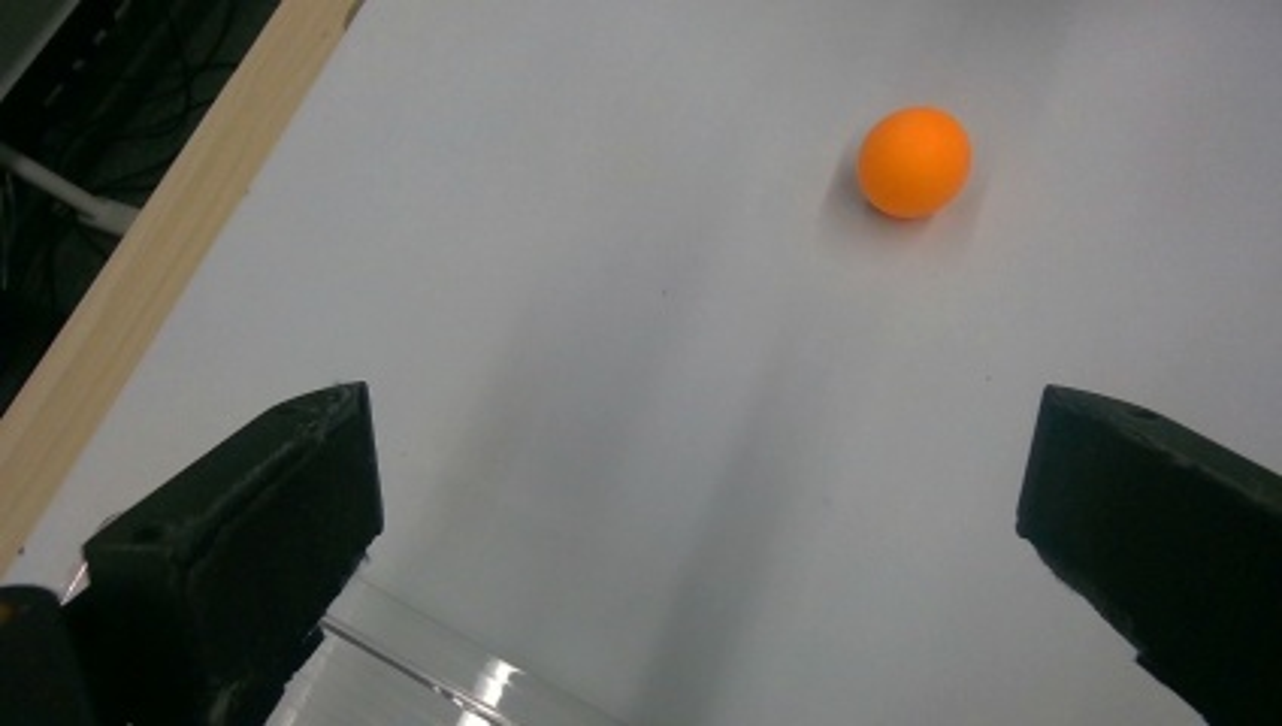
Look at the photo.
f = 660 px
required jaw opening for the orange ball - 1.6 in
